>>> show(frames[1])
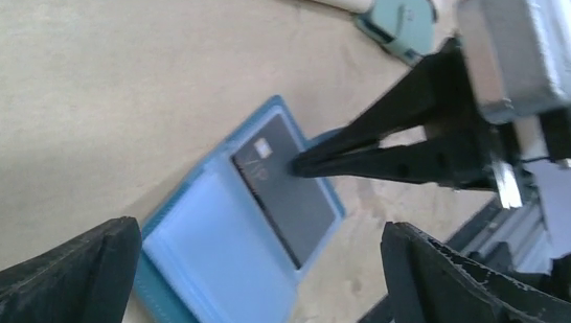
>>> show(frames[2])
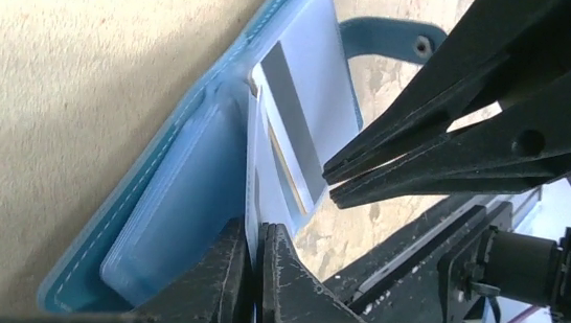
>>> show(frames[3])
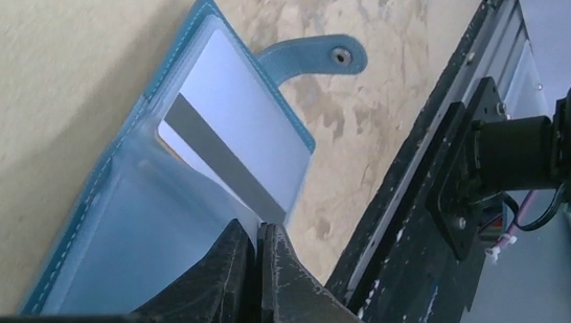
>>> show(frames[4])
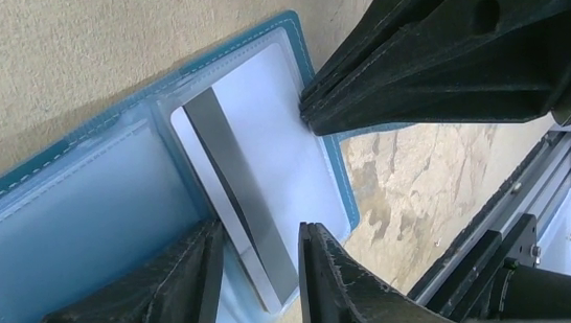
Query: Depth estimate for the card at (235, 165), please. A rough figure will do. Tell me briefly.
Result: 151 millimetres from the camera.
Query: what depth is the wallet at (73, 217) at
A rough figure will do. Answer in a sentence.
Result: Its depth is about 116 millimetres.
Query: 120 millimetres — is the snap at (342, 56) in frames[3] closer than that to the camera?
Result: No.
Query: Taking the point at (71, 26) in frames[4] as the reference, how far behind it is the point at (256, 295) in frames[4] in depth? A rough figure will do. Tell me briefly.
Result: Around 49 millimetres deeper.
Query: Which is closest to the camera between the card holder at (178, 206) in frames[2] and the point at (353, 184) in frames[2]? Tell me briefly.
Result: Closer: the card holder at (178, 206) in frames[2]
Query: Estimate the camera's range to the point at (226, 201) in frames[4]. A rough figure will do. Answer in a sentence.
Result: That's 151 millimetres.
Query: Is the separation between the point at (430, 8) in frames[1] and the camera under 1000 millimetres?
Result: Yes.
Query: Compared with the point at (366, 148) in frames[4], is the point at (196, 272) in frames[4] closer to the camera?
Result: Yes.
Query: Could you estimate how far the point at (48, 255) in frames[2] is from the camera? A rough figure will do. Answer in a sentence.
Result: The camera is 128 millimetres from the point at (48, 255) in frames[2].
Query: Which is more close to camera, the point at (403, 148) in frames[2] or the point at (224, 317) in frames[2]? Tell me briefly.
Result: The point at (224, 317) in frames[2], it seems.
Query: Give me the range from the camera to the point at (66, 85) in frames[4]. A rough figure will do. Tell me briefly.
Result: Close to 117 millimetres.
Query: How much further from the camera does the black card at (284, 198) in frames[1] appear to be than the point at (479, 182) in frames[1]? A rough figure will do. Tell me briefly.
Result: Just about 44 millimetres.
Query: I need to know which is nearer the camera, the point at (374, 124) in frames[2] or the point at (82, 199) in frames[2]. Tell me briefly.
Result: The point at (82, 199) in frames[2].
